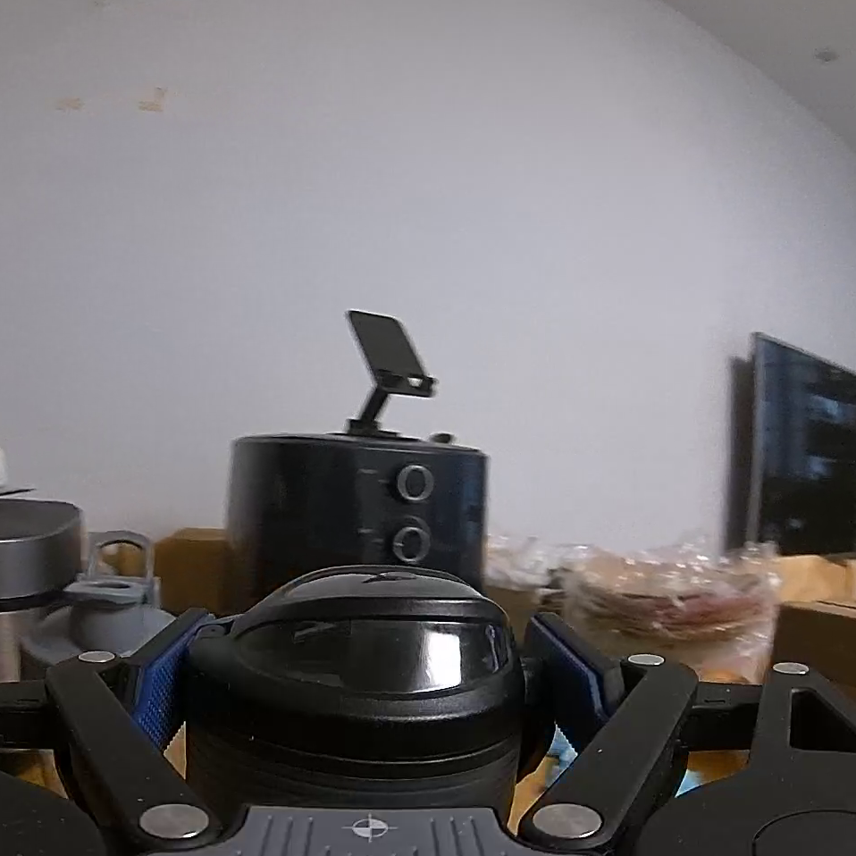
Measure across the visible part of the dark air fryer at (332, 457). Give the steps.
True size ≈ 22.7 cm
Edge pixels: (232, 467), (457, 445)
Apparent size = sqrt((457 - 232)^2 + (467 - 445)^2) = 226 px
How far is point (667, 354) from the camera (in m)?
1.367
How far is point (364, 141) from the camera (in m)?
1.063
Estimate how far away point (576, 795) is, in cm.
6.5
